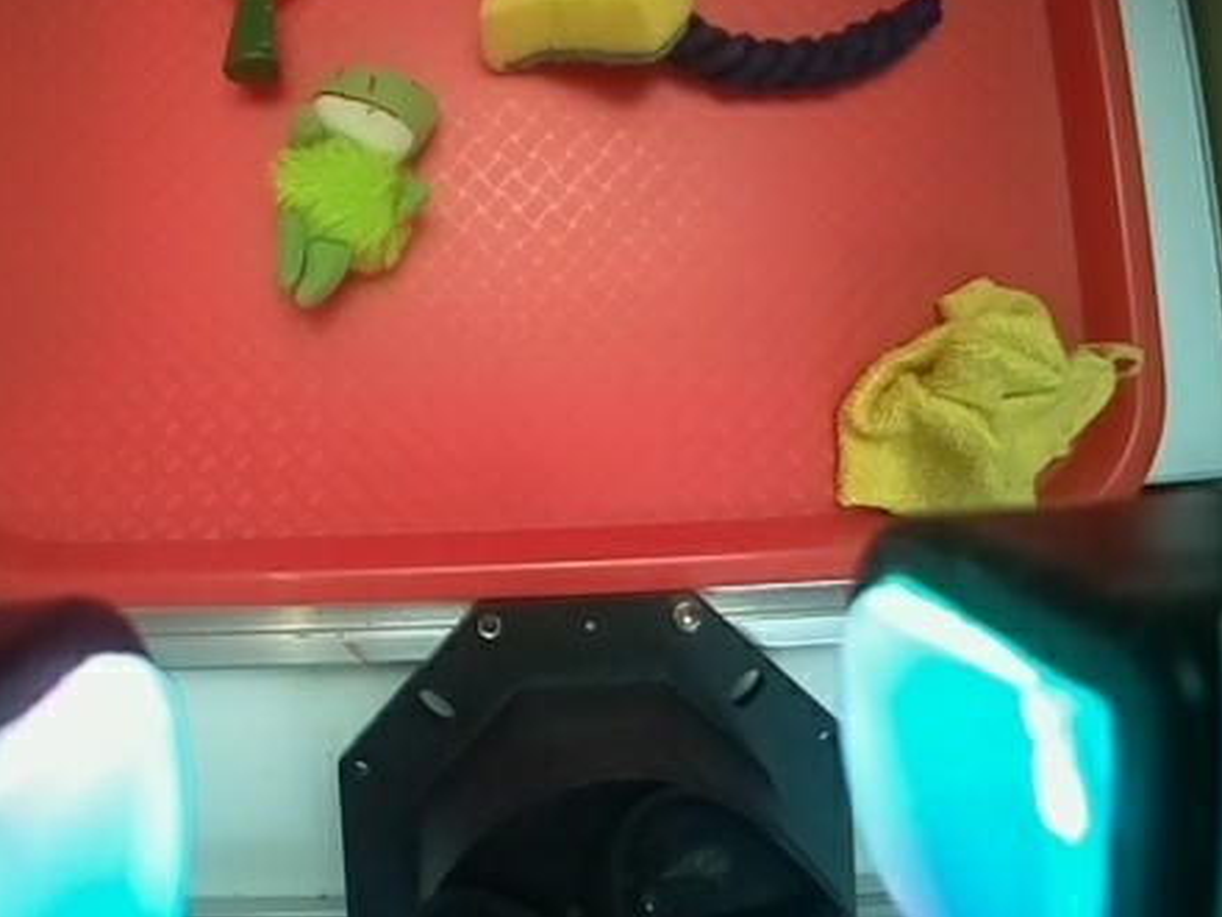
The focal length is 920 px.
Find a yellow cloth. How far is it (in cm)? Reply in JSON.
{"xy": [959, 420], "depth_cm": 28.6}
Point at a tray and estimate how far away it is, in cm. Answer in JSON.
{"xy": [581, 401], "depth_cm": 30.9}
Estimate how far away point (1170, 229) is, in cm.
32.9
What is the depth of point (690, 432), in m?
0.308
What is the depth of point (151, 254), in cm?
31.1
